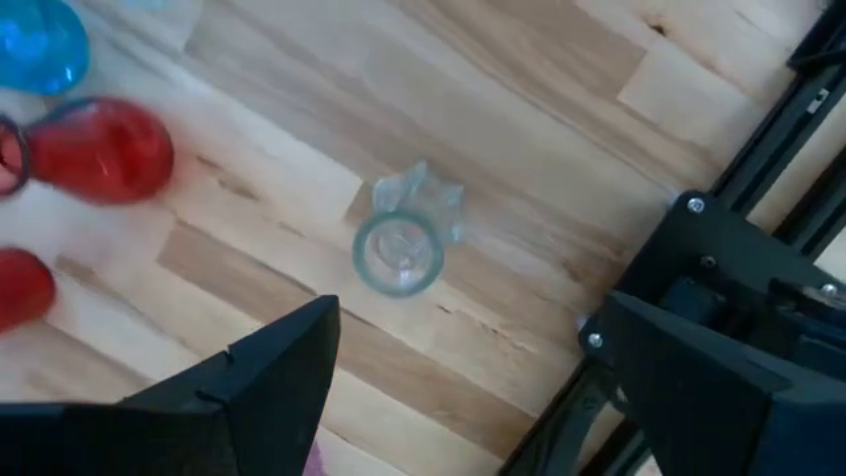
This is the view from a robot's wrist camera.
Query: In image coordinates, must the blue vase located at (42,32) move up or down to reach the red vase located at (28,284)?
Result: Down
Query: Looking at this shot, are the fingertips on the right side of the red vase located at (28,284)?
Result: Yep
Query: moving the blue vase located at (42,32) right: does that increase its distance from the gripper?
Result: Nope
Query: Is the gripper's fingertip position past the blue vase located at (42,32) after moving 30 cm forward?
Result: Yep
